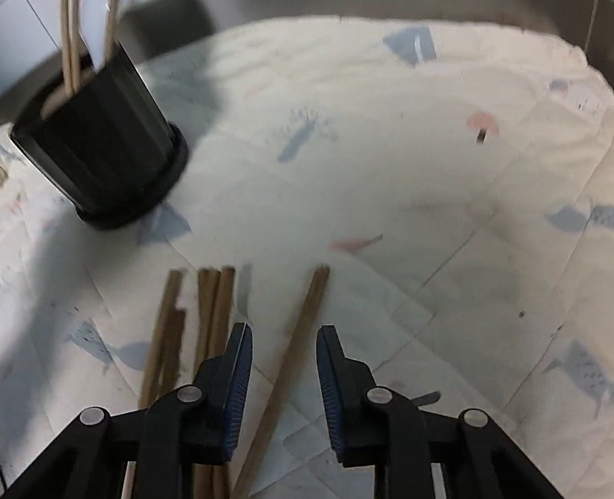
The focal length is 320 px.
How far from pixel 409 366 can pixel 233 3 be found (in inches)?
12.27

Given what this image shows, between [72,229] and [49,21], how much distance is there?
25.3 cm

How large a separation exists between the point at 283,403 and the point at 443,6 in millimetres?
350

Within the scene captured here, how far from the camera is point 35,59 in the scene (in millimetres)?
236

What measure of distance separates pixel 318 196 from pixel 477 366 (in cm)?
13.4

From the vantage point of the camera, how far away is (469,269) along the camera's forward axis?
0.16m

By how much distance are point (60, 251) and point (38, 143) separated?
0.12 metres

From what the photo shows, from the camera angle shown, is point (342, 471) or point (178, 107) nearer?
point (342, 471)

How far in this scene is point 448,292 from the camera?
0.15m

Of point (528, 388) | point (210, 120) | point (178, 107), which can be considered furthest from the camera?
point (178, 107)

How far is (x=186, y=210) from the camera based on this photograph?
21.3cm

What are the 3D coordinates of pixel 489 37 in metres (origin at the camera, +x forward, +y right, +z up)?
(0.220, 0.178, 0.198)

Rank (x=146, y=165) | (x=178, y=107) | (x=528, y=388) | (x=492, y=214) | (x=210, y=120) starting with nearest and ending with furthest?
(x=528, y=388)
(x=492, y=214)
(x=146, y=165)
(x=210, y=120)
(x=178, y=107)

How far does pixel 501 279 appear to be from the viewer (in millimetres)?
151

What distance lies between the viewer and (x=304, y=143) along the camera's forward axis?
221mm

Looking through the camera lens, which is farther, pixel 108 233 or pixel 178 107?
pixel 178 107

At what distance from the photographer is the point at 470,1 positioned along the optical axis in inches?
8.51

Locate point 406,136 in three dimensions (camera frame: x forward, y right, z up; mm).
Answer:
(208, 70, 78)

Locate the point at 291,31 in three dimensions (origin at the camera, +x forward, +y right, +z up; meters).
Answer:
(0.243, -0.010, 0.196)

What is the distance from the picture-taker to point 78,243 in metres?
0.22

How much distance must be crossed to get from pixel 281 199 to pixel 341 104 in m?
0.10

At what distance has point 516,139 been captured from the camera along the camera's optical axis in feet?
0.62

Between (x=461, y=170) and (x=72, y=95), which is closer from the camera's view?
(x=72, y=95)
